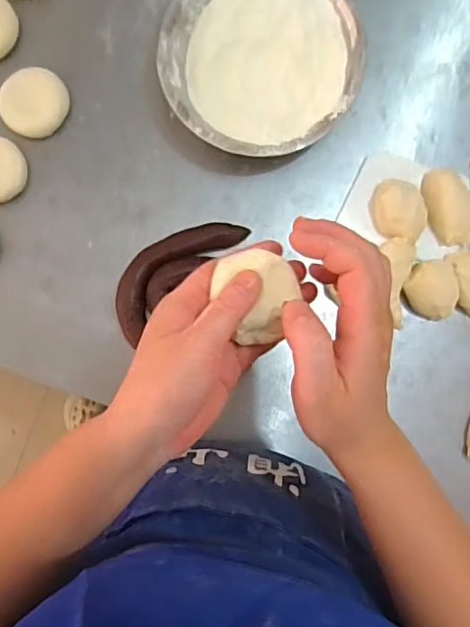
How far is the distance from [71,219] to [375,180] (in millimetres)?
315

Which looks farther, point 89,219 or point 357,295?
point 89,219

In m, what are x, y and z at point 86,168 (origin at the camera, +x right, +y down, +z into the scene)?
(-0.156, -0.149, 0.596)

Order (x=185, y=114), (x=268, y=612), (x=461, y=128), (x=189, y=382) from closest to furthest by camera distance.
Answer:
(x=268, y=612)
(x=189, y=382)
(x=185, y=114)
(x=461, y=128)

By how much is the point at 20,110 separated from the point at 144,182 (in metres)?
0.140

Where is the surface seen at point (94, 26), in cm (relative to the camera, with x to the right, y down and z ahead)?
(-14.8, -29.4, 60.6)

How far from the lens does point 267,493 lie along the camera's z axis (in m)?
0.439

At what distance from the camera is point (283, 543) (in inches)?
15.48

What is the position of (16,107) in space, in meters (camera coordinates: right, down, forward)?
(-0.220, -0.204, 0.573)

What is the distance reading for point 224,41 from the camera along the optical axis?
0.586 meters

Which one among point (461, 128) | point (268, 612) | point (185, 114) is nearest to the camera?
point (268, 612)

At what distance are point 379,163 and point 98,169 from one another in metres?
0.289

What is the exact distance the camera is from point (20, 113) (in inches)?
22.64

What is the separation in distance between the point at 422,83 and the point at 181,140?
257mm

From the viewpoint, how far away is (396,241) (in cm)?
59.2

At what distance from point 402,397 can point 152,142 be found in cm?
37.3

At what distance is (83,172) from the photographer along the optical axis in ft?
1.954

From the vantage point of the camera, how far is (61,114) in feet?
1.920

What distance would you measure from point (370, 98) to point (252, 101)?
0.421 feet

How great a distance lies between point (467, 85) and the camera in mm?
630

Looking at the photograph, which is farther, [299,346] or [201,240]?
[201,240]

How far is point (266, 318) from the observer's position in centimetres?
34.2

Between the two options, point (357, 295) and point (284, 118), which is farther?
point (284, 118)
